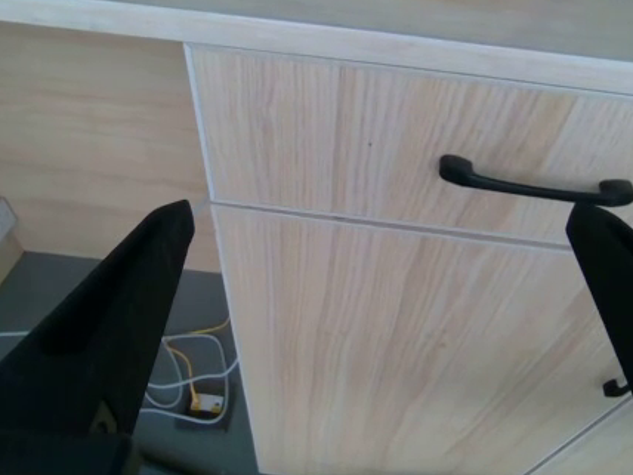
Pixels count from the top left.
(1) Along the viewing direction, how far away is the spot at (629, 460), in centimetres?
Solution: The depth is 67.5 cm.
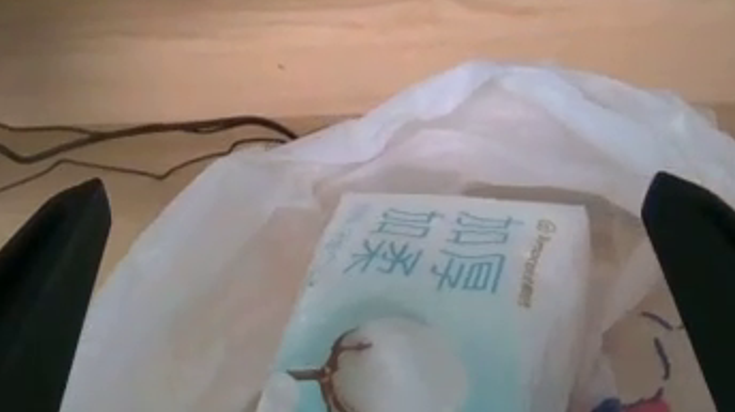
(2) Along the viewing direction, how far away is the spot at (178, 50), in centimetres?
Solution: The depth is 55.0 cm.
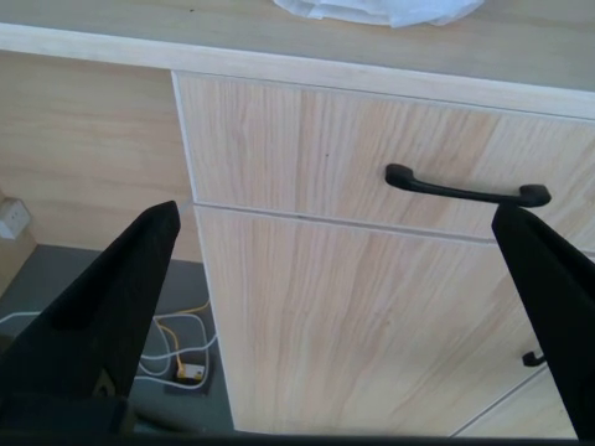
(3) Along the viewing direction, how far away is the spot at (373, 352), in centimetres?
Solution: The depth is 57.9 cm.
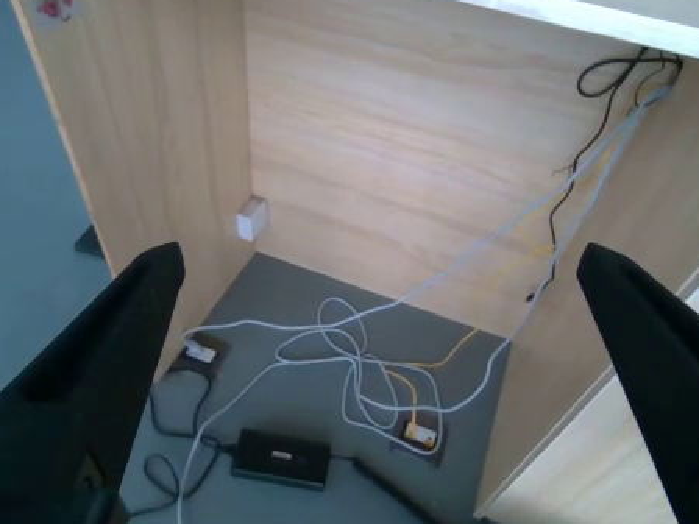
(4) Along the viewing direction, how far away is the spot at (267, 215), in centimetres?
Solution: The depth is 135.2 cm.
